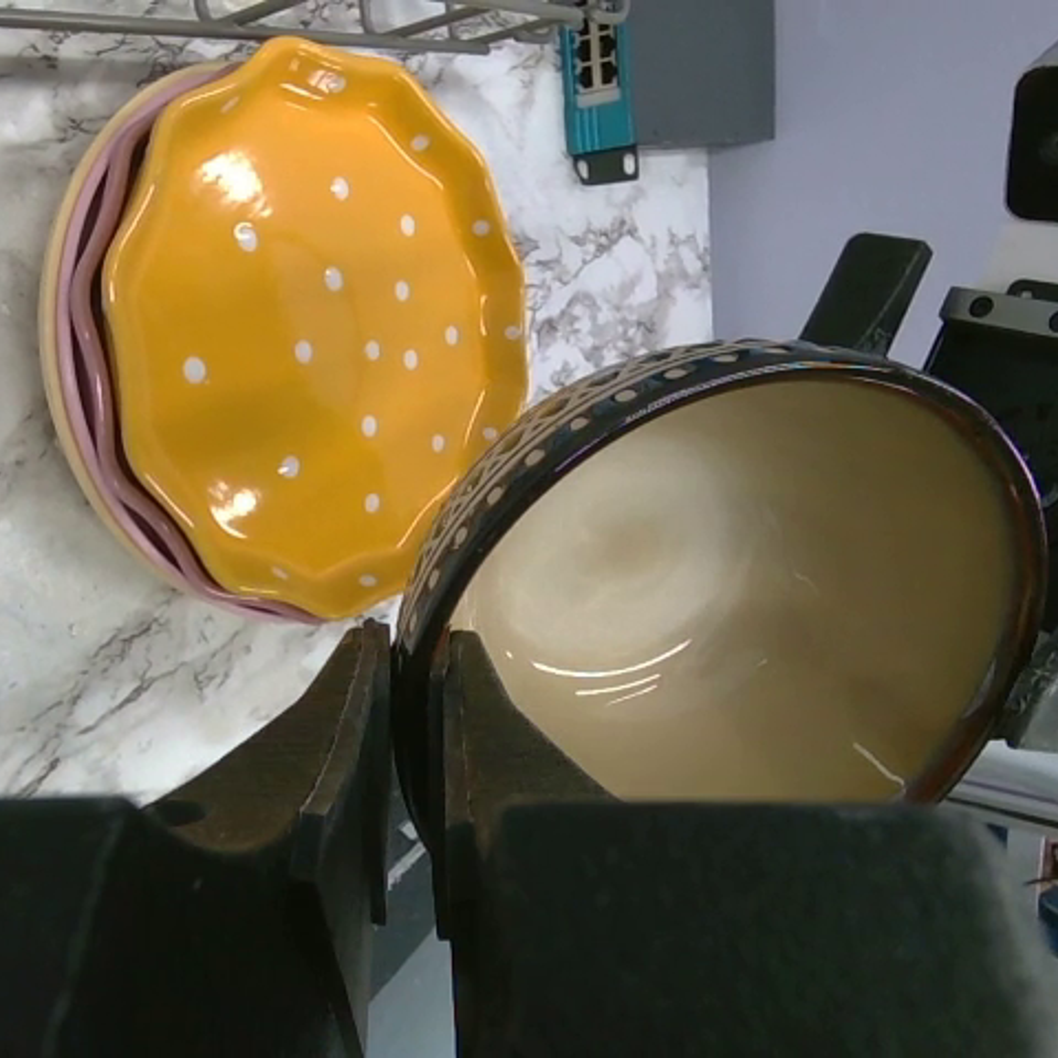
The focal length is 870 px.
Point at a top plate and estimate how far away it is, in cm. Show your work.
Location: (314, 274)
Edges: (220, 583), (408, 76)
Size in pixels = √((408 - 220)² + (583 - 76)²) = 541 px
Actual size ≈ 19.2 cm
Distance = focal length × actual size / size in pixels = 870 × 19.2 / 541 = 30.9 cm
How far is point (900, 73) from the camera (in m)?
0.667
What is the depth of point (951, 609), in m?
0.158
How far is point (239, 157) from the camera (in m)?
0.273
